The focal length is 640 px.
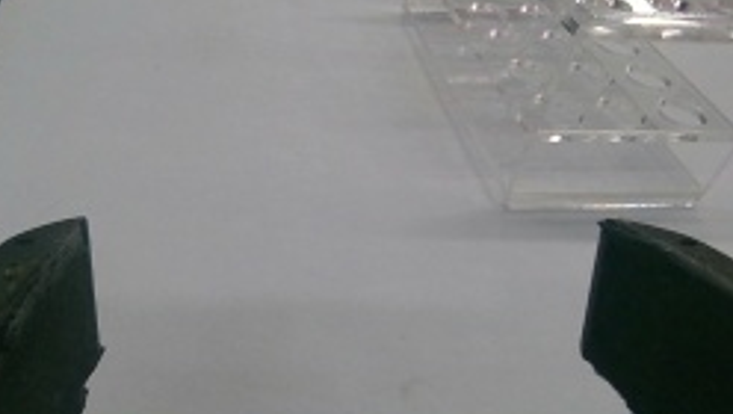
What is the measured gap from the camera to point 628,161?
0.843ft

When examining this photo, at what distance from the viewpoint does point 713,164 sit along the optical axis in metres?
0.251

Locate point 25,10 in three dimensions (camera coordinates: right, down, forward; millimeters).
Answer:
(-168, -97, 301)

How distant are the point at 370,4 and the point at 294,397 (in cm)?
24.8

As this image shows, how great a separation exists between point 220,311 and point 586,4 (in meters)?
0.149

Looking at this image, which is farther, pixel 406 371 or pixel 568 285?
pixel 568 285

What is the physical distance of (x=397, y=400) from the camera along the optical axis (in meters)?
0.176

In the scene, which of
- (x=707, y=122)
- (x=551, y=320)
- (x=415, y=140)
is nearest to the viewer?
(x=551, y=320)

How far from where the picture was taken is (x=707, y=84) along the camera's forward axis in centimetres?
25.6

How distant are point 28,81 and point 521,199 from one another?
206 mm

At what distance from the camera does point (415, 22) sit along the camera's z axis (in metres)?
0.340

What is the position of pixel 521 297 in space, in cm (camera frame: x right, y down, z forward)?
(4.9, 2.9, 21.4)

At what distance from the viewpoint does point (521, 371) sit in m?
0.191

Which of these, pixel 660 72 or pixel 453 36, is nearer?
pixel 660 72

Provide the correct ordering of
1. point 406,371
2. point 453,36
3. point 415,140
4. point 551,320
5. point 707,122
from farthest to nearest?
point 453,36, point 415,140, point 707,122, point 551,320, point 406,371

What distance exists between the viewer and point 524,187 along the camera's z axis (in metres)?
0.246

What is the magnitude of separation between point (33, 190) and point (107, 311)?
63mm

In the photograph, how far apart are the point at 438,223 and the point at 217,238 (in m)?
0.078

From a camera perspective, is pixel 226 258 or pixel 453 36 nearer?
pixel 226 258

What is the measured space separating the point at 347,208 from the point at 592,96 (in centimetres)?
9.3

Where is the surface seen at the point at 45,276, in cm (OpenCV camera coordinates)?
(-3.9, 0.8, 7.4)

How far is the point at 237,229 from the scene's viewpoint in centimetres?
21.4

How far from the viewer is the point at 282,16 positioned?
1.093ft
